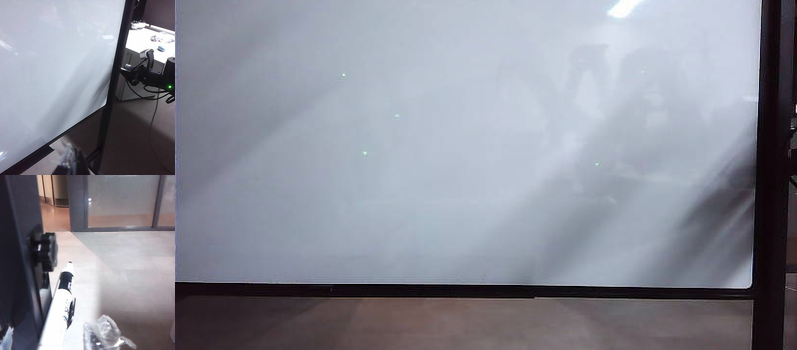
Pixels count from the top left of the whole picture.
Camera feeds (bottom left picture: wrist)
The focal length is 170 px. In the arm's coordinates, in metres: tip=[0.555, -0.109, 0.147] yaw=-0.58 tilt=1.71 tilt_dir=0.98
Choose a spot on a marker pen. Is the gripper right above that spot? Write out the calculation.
Marker pen: at (62, 300)
Where the gripper would land: (49, 332)
Offset right in the picture: about 0.007 m
Offset up in the picture: about 0.025 m
Picture right, in the arm's axes = (cos(yaw), sin(yaw)) = (cos(-0.58), sin(-0.58)) = (0.836, -0.548)
Picture up, in the arm's axes = (-sin(yaw), cos(yaw)) = (0.548, 0.836)
Move = offset right * picture right + offset up * picture up = 0.007 * (0.836, -0.548) + 0.025 * (0.548, 0.836) = (0.020, 0.017) m
Target = tip + move = (0.555, -0.109) + (0.020, 0.017) = (0.575, -0.092) m
Length of the move = sqrt(0.020^2 + 0.017^2) = 0.026 m
Lined up (within 0.02 m)? 0.026 >= 0.02, so no
